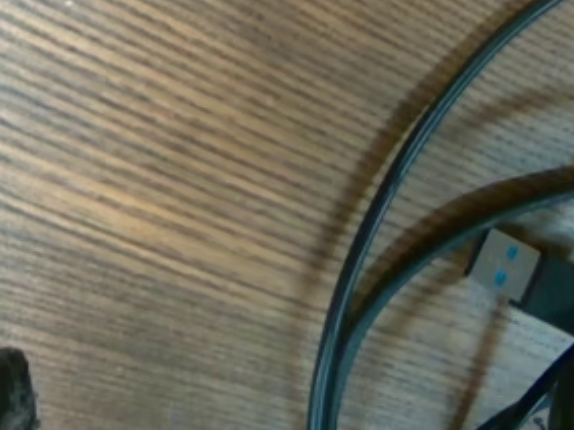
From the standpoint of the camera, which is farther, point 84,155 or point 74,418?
point 74,418

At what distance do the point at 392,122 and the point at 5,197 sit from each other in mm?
76

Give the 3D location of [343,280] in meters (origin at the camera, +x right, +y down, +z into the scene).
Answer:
(0.012, 0.014, 0.139)

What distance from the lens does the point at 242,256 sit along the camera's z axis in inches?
5.38

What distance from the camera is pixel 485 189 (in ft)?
0.464

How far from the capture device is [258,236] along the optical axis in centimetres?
13.6

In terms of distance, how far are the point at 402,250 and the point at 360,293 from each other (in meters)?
0.013

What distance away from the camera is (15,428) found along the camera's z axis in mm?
95

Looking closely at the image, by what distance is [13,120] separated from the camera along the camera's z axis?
0.119 meters

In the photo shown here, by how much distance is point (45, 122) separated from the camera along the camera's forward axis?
120 millimetres

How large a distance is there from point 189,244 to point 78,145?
29 millimetres

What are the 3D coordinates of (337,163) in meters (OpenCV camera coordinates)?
(0.010, -0.011, 0.133)

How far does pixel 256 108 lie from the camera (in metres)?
0.126

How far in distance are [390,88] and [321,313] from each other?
5.1 cm

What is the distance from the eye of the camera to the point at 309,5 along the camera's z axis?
4.74 inches

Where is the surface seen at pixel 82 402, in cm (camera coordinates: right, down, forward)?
(-4.3, 3.9, 14.3)

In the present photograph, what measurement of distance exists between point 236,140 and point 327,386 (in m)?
0.059

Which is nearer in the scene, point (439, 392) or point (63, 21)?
point (63, 21)

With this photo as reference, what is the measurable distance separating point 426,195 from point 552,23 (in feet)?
0.143

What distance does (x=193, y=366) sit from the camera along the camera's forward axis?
14.4 centimetres

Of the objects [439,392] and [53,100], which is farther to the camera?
[439,392]
